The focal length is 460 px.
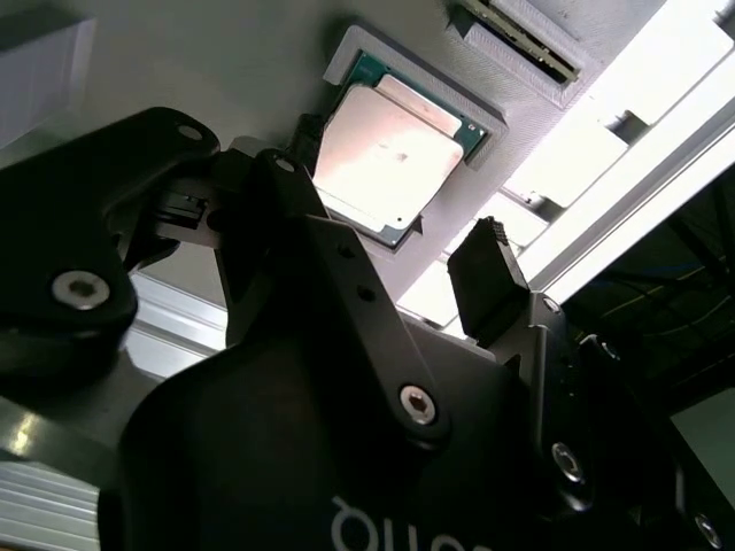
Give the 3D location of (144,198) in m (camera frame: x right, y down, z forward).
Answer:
(-0.042, -0.015, 0.087)

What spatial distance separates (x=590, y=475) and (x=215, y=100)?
0.15m

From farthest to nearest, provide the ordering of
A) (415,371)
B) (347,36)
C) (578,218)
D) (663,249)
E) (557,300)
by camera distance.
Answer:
(663,249), (557,300), (578,218), (347,36), (415,371)

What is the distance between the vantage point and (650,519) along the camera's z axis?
0.277 ft

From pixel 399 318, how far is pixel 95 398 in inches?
1.93

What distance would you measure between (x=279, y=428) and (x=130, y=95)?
13.6cm

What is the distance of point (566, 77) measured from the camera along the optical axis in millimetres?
116

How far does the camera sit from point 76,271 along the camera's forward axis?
63 millimetres

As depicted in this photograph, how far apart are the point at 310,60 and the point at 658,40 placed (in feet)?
0.36

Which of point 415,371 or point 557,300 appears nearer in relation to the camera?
point 415,371

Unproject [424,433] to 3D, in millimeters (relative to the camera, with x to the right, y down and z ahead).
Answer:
(8, 23, 64)

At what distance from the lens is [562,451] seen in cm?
7.7

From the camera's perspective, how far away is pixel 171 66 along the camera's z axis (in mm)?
144

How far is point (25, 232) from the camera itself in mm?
64

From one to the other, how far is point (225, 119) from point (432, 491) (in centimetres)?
13.5

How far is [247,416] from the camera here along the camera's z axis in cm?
6.3

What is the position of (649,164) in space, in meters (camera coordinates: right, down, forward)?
(0.106, -0.041, 0.168)

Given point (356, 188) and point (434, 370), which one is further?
point (356, 188)

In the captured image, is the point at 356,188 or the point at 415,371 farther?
the point at 356,188

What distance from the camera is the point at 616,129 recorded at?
0.16 meters

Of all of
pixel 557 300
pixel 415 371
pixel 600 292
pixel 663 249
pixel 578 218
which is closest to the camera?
pixel 415 371

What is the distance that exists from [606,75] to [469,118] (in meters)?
0.05

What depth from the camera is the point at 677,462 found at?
91 millimetres
